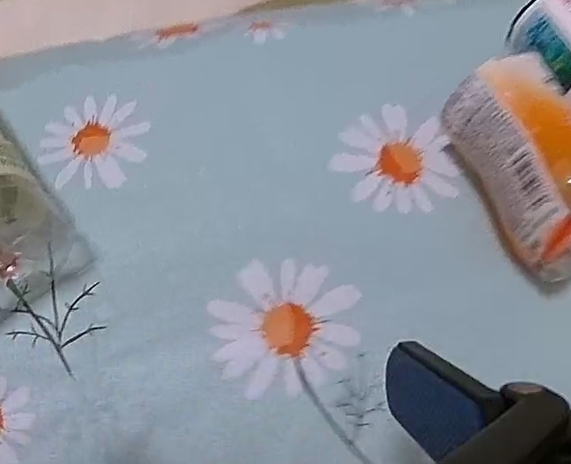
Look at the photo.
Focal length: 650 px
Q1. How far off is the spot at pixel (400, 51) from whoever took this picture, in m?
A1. 0.334 m.

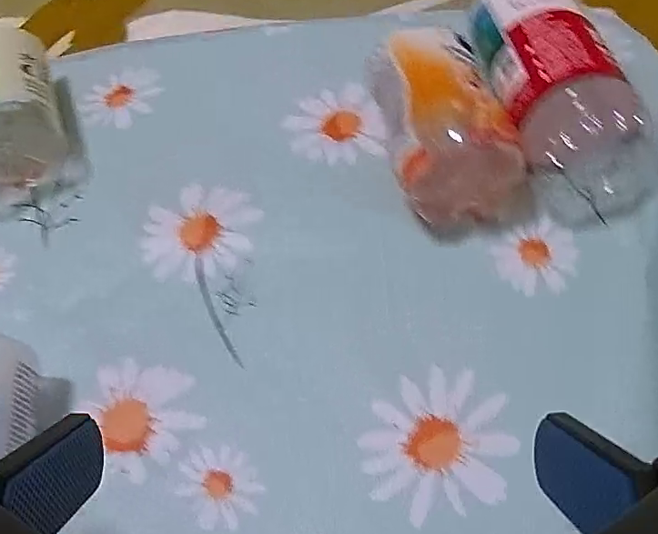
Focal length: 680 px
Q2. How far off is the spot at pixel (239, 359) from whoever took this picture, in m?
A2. 0.299 m.

